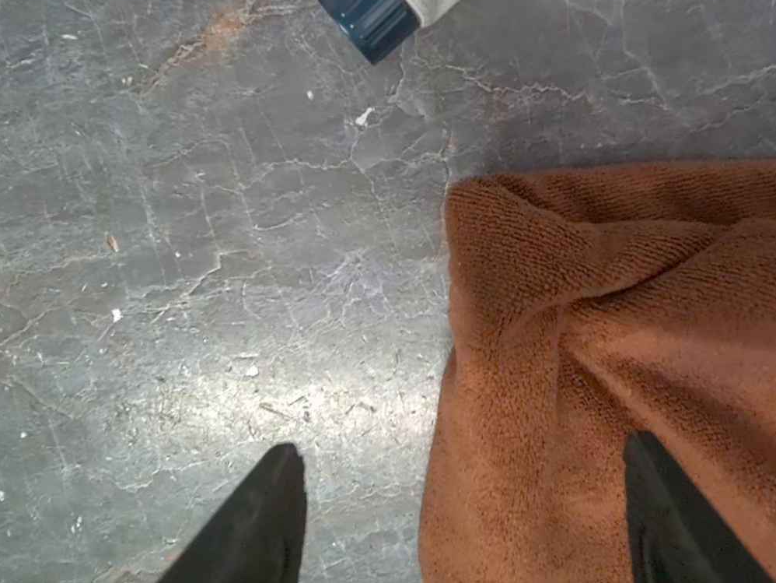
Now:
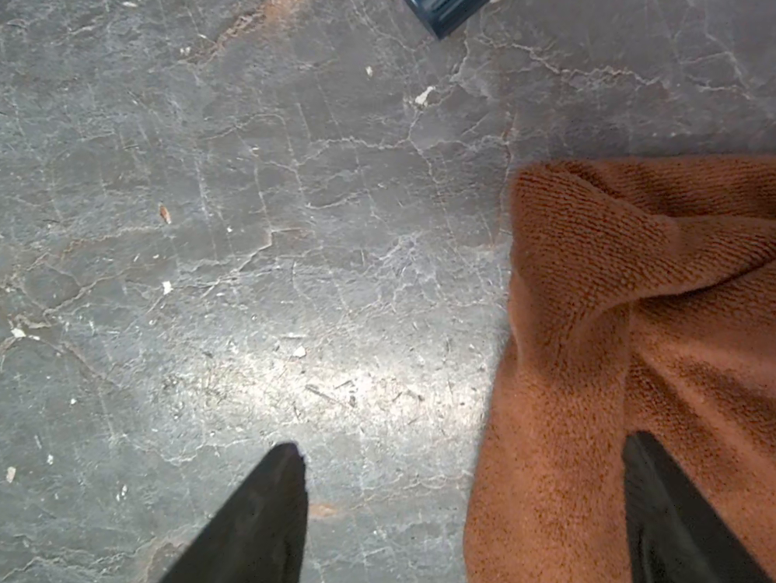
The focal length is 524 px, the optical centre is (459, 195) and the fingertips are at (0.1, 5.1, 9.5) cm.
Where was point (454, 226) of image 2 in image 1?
[398, 241]
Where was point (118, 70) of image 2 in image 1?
[59, 102]
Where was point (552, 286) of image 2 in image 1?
[482, 294]
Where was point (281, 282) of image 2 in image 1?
[231, 303]
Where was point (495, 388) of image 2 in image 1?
[442, 394]
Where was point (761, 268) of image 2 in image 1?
[675, 268]
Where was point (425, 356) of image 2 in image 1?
[376, 368]
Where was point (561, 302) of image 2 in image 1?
[490, 309]
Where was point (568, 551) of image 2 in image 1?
[510, 545]
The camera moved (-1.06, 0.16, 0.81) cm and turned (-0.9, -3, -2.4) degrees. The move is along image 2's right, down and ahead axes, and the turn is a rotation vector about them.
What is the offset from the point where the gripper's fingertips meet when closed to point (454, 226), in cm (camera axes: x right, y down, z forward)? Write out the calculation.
Same point in image 1: (398, 241)
Lens distortion: small
Corrected for the turn = (398, 241) rotated by (0.9, 3, 2.4) degrees = (424, 231)
Shift in x = 424 − 454 = -30 px
Pixels from centre = 424 − 459 = -35 px
Depth = (focal length × move right − pixels from centre × move ahead) ÷ shift = (524 × (-1.06) − (-35) × 0.81) ÷ (-30) = (-555.44 − (-28.35)) ÷ (-30) = -527.09 ÷ (-30) = 17.6 cm
Right of the camera = (x − centre x) × depth ÷ focal length = (454 − 459) × 17.6 ÷ 524 = -0.2 cm
Down from the camera = (y − centre y) × depth ÷ focal length = (226 − 195) × 17.6 ÷ 524 = 1.0 cm
From the fingertips = (right, down, depth) − fingertips = (-0.2, 1.0, 17.6) − (0.1, 5.1, 9.5) = (-0.3, -4.1, 8.1) cm
If I closed now, would that point be between the fingertips? no
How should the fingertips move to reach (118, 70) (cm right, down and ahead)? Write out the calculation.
Same point in image 1: (59, 102)
Lens distortion: small
Corrected for the turn = (59, 102) rotated by (0.9, 3, 2.4) degrees = (104, 82)
Shift in x = 104 − 118 = -14 px
Pixels from centre = 104 − 459 = -355 px
Depth = (focal length × move right − pixels from centre × move ahead) ÷ shift = (524 × (-1.06) − (-355) × 0.81) ÷ (-14) = (-555.44 − (-287.55)) ÷ (-14) = -267.89 ÷ (-14) = 19.1 cm
Right of the camera ≈ -12.5 cm
Down from the camera ≈ -4.2 cm
From the fingertips = (right, down, depth) − fingertips = (-12.5, -4.2, 19.1) − (0.1, 5.1, 9.5) = (-12.6, -9.3, 9.6) cm
If I closed now, would that point be between the fingertips? no
